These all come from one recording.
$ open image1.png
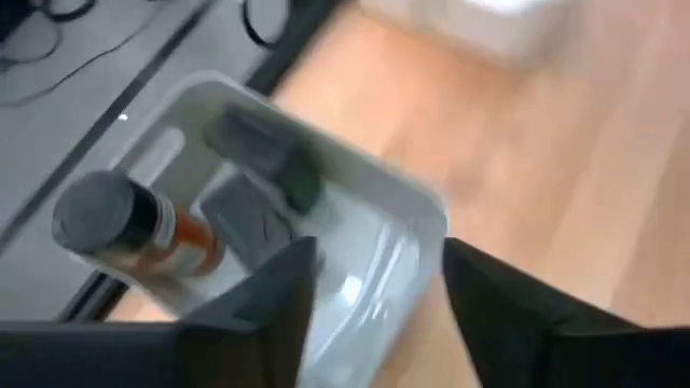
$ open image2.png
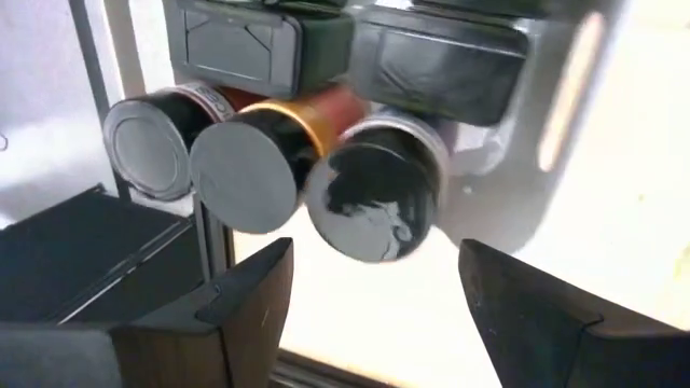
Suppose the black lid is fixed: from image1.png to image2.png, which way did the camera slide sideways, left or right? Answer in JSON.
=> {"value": "left"}
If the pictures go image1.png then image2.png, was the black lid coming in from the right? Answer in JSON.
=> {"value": "no"}
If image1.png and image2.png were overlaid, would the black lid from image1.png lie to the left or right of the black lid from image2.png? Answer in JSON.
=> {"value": "left"}
